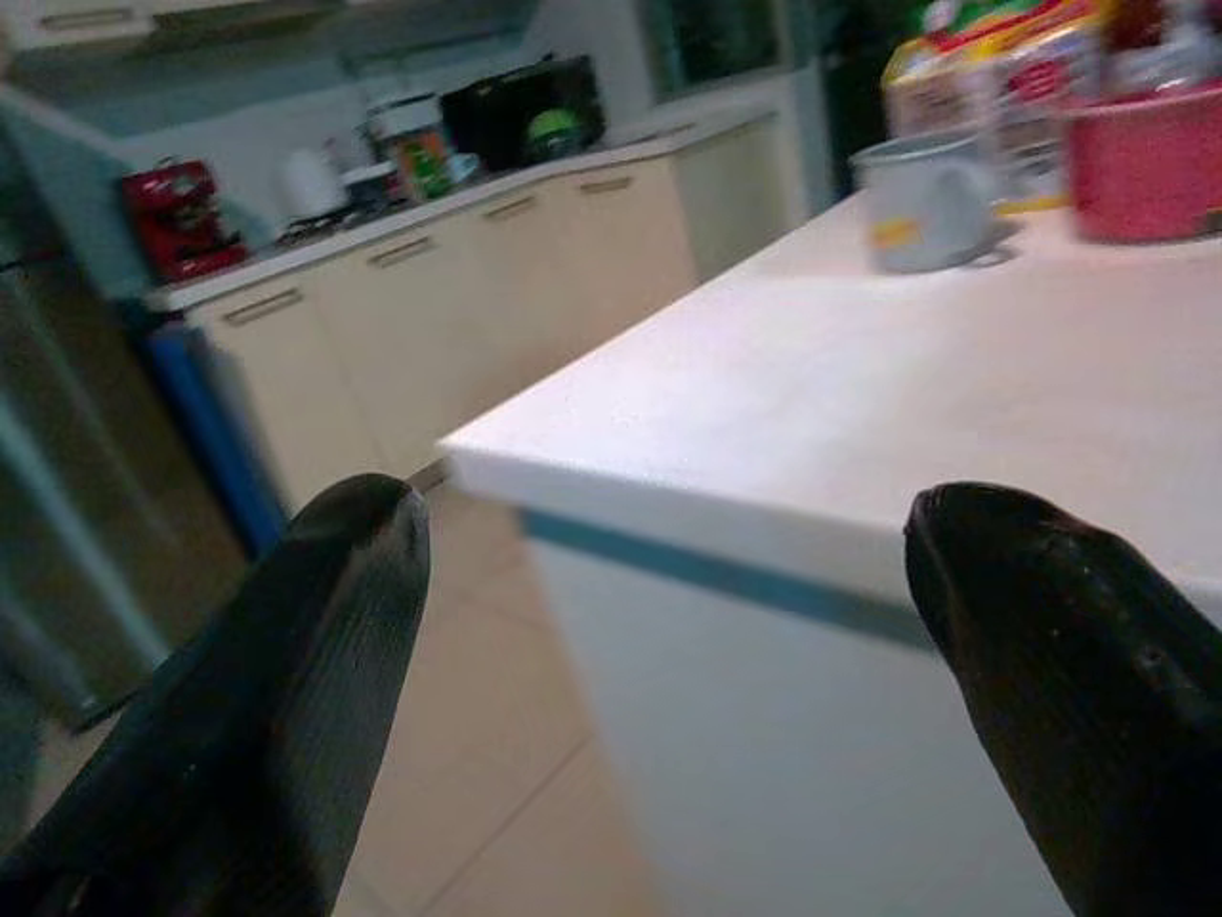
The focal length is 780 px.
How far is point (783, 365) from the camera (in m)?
0.434
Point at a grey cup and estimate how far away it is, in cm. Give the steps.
Position in the image: (930, 197)
Endpoints: (866, 211), (993, 193)
Apparent size = sqrt((993 - 866)^2 + (211 - 193)^2) = 128 px
Actual size: about 7.6 cm
Distance from the camera = focal length * actual size / apparent size = 780 * 7.6 / 128 = 46.3 cm
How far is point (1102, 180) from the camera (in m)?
0.446
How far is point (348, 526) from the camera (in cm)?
7.9
